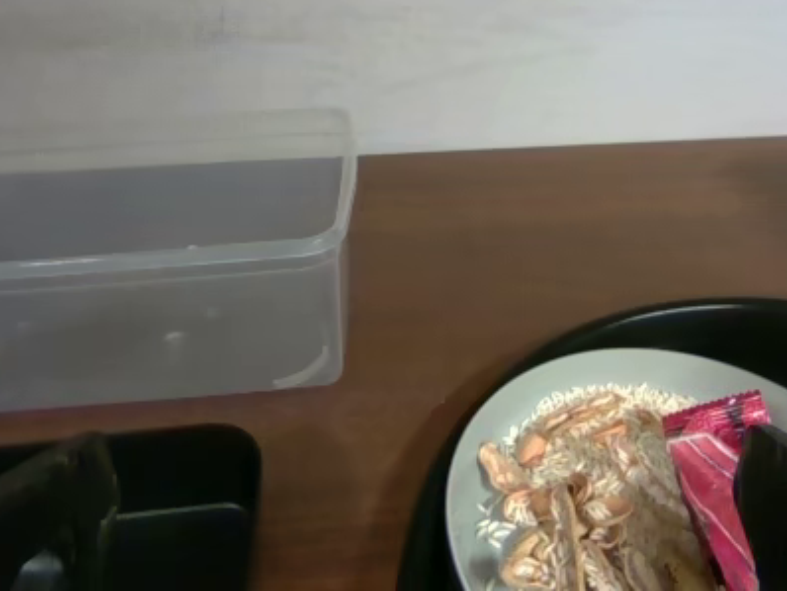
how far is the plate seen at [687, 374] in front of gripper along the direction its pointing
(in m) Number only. 0.189
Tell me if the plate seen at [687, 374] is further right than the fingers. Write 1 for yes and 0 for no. 1
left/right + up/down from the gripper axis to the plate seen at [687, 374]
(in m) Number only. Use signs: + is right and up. 0.130, -0.133
